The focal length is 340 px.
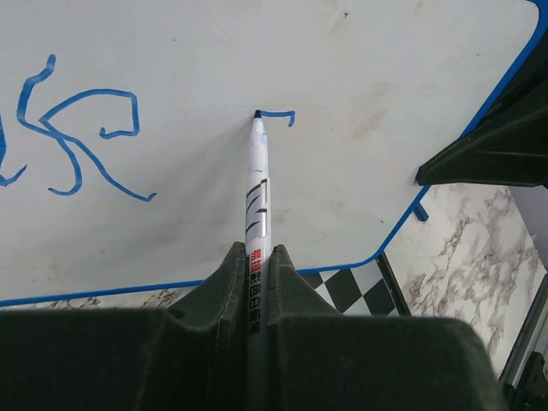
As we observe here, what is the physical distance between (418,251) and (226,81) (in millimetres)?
361

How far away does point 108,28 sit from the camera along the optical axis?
0.111 m

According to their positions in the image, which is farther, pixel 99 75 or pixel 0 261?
pixel 0 261

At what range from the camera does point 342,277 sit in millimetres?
317

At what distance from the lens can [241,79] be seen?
0.137 meters

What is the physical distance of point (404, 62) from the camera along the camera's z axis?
6.03 inches

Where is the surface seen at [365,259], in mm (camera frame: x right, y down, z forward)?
(74, 42, 279)

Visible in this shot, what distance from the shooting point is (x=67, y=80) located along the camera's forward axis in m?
0.119

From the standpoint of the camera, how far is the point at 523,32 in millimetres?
160

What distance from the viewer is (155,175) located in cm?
16.0

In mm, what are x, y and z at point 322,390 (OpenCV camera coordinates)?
(4, 16, 30)

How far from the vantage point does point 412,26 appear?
141mm

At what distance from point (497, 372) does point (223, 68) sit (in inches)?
21.91

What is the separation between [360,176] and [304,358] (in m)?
0.181

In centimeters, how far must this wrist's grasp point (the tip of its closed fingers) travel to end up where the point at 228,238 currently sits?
6.4

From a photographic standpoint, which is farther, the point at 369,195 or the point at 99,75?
the point at 369,195

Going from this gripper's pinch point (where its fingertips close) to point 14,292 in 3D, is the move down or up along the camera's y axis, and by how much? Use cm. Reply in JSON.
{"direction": "down", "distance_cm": 2.9}

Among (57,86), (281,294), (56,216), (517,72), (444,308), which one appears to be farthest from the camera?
(444,308)

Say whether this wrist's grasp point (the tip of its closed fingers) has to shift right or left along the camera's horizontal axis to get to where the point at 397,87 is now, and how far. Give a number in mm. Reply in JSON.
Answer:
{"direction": "right", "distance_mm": 66}

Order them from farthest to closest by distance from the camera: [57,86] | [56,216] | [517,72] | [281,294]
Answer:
[517,72]
[56,216]
[57,86]
[281,294]

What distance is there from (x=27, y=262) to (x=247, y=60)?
0.154m

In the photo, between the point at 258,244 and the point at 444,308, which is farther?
the point at 444,308

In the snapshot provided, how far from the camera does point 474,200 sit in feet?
1.674

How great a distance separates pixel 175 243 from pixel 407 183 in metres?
0.152

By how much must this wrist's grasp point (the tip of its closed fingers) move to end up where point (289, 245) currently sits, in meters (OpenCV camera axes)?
(0.016, 0.006, 0.084)

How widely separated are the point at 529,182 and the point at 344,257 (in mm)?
134

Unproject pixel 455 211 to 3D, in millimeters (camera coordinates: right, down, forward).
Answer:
(258, 3, 478)
